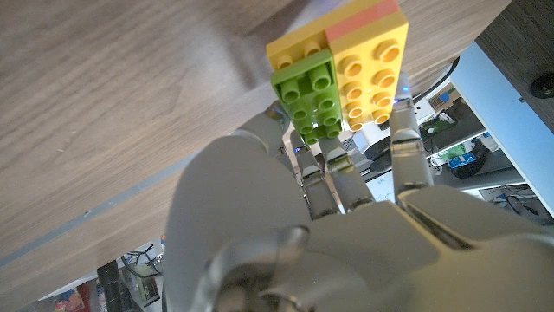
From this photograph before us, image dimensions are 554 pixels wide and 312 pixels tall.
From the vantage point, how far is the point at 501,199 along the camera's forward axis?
137.1 centimetres

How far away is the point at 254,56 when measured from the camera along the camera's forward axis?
0.137m

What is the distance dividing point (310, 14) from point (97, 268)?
2.321 ft

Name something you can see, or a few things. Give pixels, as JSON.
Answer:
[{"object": "legos", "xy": [339, 71]}]

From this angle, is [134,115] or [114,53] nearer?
[114,53]

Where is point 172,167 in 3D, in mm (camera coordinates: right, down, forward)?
(-123, 2, 224)

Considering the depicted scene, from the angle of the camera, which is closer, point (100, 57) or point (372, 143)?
point (100, 57)

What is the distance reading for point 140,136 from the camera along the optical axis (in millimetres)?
157

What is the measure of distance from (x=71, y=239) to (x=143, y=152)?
22.7 cm

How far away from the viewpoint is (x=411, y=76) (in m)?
0.295

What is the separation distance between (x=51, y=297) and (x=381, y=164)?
121.6 cm

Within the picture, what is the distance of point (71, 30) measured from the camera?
0.084m

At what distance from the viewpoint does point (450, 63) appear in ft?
1.048

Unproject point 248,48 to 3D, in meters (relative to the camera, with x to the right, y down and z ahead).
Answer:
(-0.020, -0.072, 0.129)

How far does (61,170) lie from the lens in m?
0.152

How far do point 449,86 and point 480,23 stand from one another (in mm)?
1303

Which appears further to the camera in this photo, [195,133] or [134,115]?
[195,133]

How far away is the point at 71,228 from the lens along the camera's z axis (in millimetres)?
245
